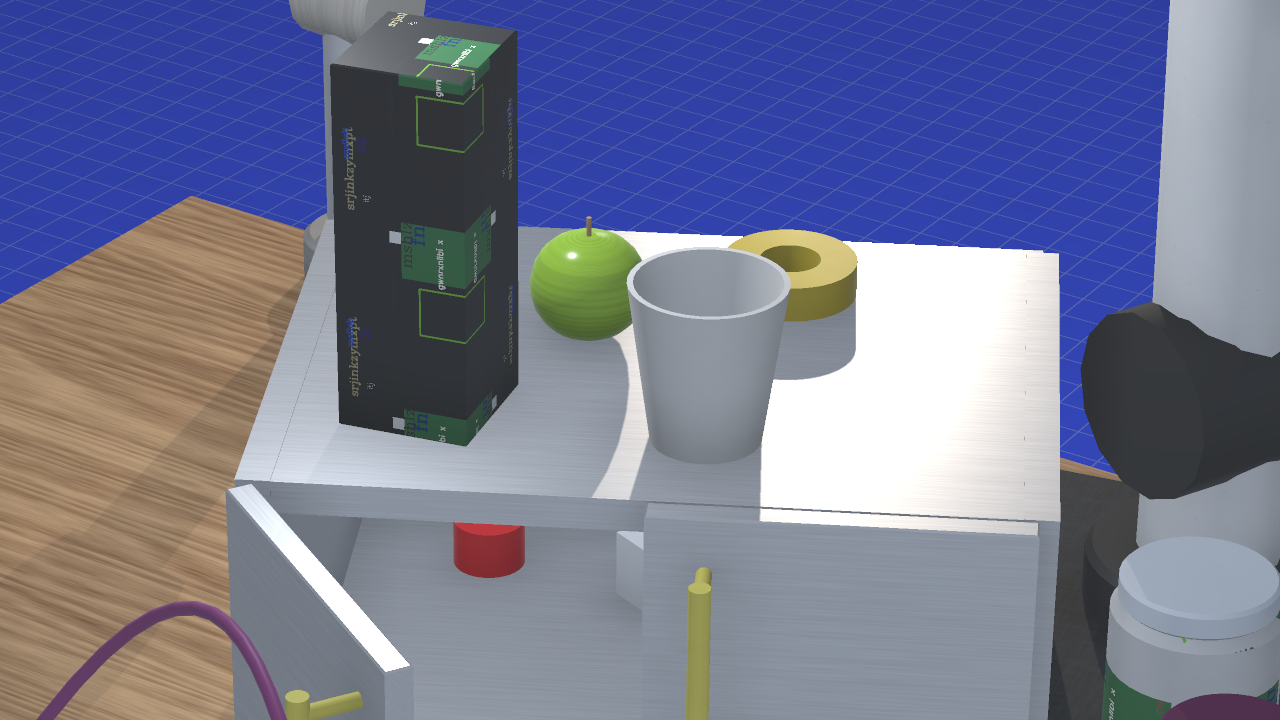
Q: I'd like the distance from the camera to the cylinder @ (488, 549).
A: About 229 cm from the camera.
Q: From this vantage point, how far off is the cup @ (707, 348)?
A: Estimated at 200 cm.
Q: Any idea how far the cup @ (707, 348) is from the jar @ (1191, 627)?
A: About 29 cm.
